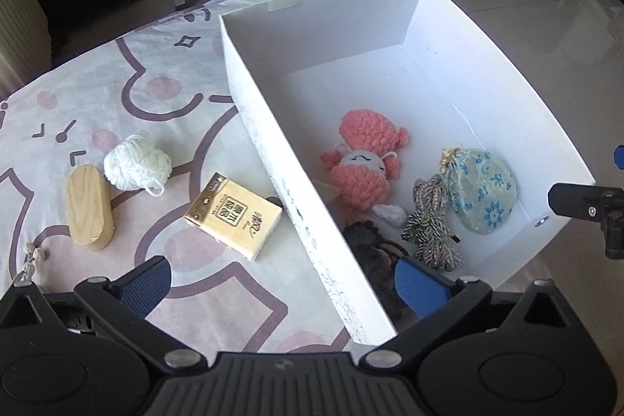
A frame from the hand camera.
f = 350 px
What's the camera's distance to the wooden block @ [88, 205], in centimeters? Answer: approximately 30.2 cm
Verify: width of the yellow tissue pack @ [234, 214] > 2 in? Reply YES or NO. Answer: YES
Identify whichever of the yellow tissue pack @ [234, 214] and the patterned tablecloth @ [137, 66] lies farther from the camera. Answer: the patterned tablecloth
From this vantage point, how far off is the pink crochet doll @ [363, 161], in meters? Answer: approximately 0.295 m
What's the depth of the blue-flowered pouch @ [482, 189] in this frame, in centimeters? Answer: approximately 31.7 cm
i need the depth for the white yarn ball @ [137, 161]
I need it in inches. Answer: approximately 11.7 in
